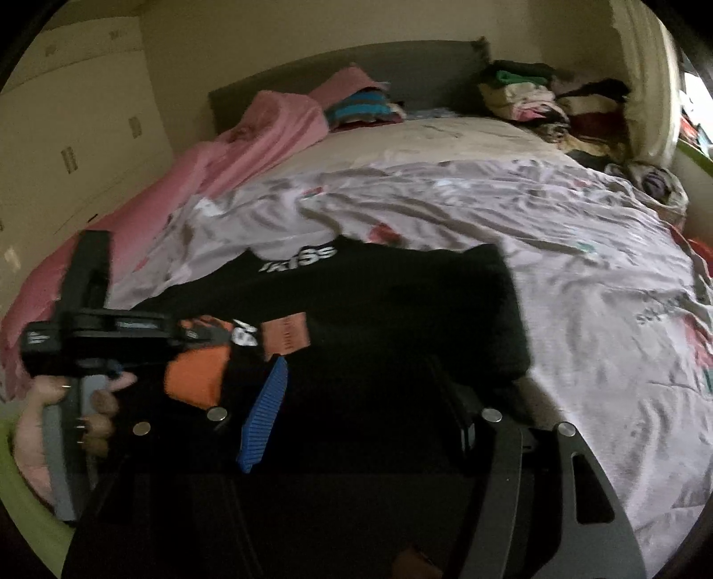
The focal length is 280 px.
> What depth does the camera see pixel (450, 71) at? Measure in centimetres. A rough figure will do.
130 centimetres
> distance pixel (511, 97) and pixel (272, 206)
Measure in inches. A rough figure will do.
57 inches
